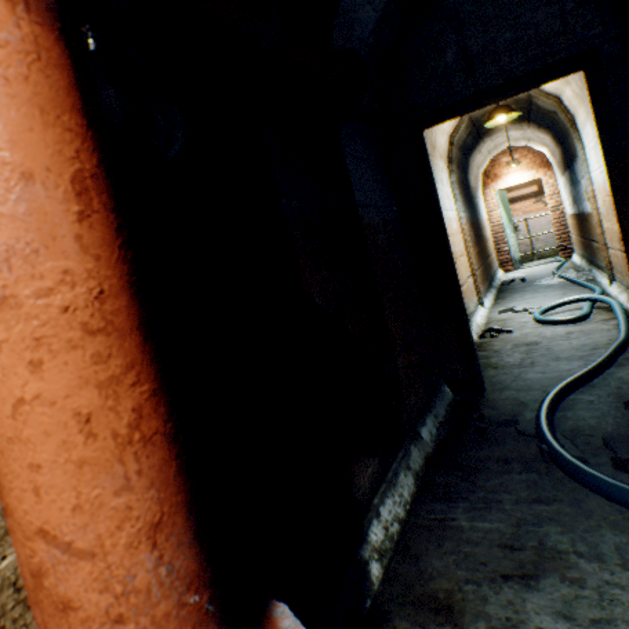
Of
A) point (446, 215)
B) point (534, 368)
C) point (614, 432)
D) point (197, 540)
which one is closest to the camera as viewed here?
point (197, 540)

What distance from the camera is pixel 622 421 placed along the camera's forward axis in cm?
262

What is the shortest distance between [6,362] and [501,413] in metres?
3.18

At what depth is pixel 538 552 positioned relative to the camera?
1.79 metres

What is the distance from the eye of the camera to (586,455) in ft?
7.74

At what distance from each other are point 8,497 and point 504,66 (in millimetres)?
3570

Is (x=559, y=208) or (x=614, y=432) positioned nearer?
(x=614, y=432)

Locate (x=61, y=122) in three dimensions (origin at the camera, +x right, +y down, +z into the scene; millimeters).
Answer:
(-281, -214, 467)

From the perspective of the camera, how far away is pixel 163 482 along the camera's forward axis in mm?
513

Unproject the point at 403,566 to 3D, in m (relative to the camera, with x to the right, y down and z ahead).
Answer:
(0.36, 1.02, 1.89)

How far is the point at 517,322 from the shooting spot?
18.8 ft

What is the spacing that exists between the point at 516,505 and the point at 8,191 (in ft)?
7.52

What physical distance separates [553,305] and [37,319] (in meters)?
6.14

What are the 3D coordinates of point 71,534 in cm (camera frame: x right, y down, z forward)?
(-25, 23, 46)

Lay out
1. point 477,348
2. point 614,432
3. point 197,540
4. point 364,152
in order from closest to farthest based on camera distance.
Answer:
point 197,540
point 614,432
point 364,152
point 477,348

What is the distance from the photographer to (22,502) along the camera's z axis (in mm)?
465

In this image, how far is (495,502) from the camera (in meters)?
2.16

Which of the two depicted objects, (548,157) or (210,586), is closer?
(210,586)

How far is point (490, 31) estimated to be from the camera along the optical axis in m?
2.99

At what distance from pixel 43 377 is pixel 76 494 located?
0.13 meters

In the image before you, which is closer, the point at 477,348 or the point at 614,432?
the point at 614,432

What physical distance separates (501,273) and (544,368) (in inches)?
314

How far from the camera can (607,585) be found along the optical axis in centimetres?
157
